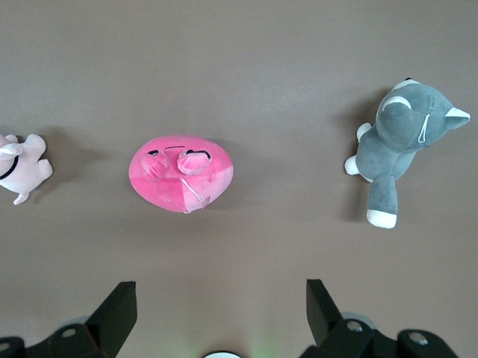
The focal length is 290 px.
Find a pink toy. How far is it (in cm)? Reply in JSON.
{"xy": [180, 173], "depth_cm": 46.8}
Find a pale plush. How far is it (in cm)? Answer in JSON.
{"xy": [24, 171], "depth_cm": 55.9}
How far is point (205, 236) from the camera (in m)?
0.649
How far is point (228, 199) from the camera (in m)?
0.635
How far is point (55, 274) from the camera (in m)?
0.663
